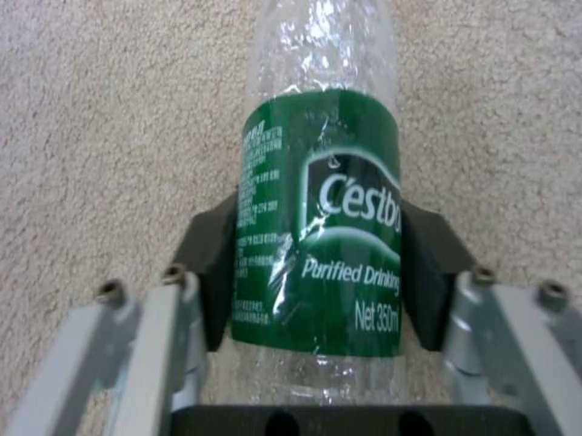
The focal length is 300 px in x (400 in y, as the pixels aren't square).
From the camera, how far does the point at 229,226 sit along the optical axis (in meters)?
0.106

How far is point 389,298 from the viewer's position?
91 millimetres

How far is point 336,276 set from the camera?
0.086m

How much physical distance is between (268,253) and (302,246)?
11 mm

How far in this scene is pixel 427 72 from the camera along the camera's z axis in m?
0.145

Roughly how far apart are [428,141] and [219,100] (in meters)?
0.111

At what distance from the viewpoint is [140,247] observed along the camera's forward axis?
0.157 meters

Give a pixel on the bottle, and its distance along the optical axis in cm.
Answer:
[322,224], 8.8 cm

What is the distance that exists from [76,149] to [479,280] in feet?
0.671

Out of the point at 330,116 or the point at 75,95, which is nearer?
the point at 330,116

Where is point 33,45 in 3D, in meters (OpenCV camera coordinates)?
(-0.169, -0.086, 0.193)

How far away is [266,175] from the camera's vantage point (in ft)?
0.314

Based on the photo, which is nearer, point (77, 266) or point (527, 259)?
point (527, 259)

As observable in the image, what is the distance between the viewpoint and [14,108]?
185mm

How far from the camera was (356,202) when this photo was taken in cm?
8.9

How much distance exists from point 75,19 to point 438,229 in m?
0.233

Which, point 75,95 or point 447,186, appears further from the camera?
point 75,95

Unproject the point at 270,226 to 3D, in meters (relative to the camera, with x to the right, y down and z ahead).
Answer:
(-0.007, 0.001, 0.092)
